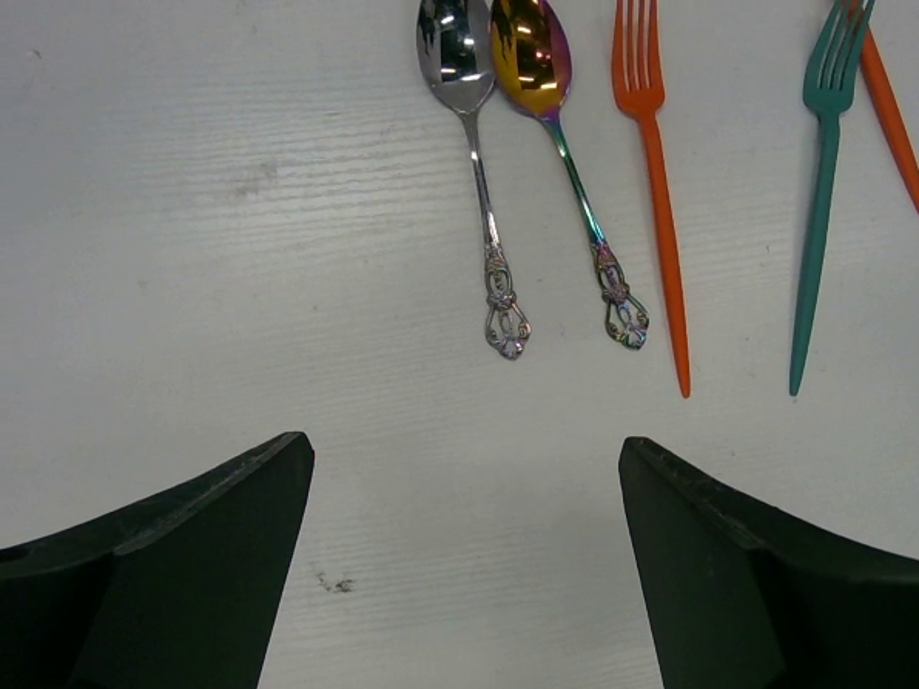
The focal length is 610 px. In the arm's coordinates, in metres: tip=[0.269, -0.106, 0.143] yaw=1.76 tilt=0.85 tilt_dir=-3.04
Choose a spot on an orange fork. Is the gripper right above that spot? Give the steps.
Orange fork: at (656, 170)
Spot straight below the gripper: (449, 405)
Gap right in the image ≈ 0.092 m
Gap up in the image ≈ 0.107 m
Image right, in the arm's axes = (cos(yaw), sin(yaw)) = (cos(1.76), sin(1.76)) = (-0.188, 0.982)
Image up, in the arm's axes = (-sin(yaw), cos(yaw)) = (-0.982, -0.188)
Move = gap right × image right + gap up × image up = 0.092 × (-0.188, 0.982) + 0.107 × (-0.982, -0.188) = (-0.122, 0.070) m
Goal = tip + move = (0.269, -0.106) + (-0.122, 0.070) = (0.147, -0.036) m
Length of the move = √((-0.122)² + 0.070²) = 0.141 m
Lined up (within 0.02 m)? 0.141 ≥ 0.02, so no
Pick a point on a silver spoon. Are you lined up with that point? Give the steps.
Silver spoon: at (471, 139)
Spot straight below the gripper: (449, 405)
Gap right in the image ≈ 0.008 m
Gap up in the image ≈ 0.119 m
Image right, in the arm's axes = (cos(yaw), sin(yaw)) = (cos(1.76), sin(1.76)) = (-0.188, 0.982)
Image up, in the arm's axes = (-sin(yaw), cos(yaw)) = (-0.982, -0.188)
Move = gap right × image right + gap up × image up = 0.008 × (-0.188, 0.982) + 0.119 × (-0.982, -0.188) = (-0.118, -0.015) m
Goal = tip + move = (0.269, -0.106) + (-0.118, -0.015) = (0.151, -0.121) m
Length of the move = √((-0.118)² + (-0.015)²) = 0.119 m
Lined up (within 0.02 m)? 0.119 ≥ 0.02, so no
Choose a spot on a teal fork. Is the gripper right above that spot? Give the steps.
Teal fork: at (818, 201)
Spot straight below the gripper: (449, 405)
Gap right in the image ≈ 0.170 m
Gap up in the image ≈ 0.096 m
Image right, in the arm's axes = (cos(yaw), sin(yaw)) = (cos(1.76), sin(1.76)) = (-0.188, 0.982)
Image up, in the arm's axes = (-sin(yaw), cos(yaw)) = (-0.982, -0.188)
Move = gap right × image right + gap up × image up = 0.170 × (-0.188, 0.982) + 0.096 × (-0.982, -0.188) = (-0.126, 0.149) m
Goal = tip + move = (0.269, -0.106) + (-0.126, 0.149) = (0.143, 0.043) m
Length of the move = √((-0.126)² + 0.149²) = 0.195 m
Lined up (within 0.02 m)? 0.195 ≥ 0.02, so no
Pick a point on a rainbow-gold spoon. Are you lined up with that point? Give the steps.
Rainbow-gold spoon: at (563, 139)
Spot straight below the gripper: (449, 405)
Gap right in the image ≈ 0.050 m
Gap up in the image ≈ 0.120 m
Image right, in the arm's axes = (cos(yaw), sin(yaw)) = (cos(1.76), sin(1.76)) = (-0.188, 0.982)
Image up, in the arm's axes = (-sin(yaw), cos(yaw)) = (-0.982, -0.188)
Move = gap right × image right + gap up × image up = 0.050 × (-0.188, 0.982) + 0.120 × (-0.982, -0.188) = (-0.127, 0.027) m
Goal = tip + move = (0.269, -0.106) + (-0.127, 0.027) = (0.142, -0.079) m
Length of the move = √((-0.127)² + 0.027²) = 0.130 m
Lined up (within 0.02 m)? 0.130 ≥ 0.02, so no
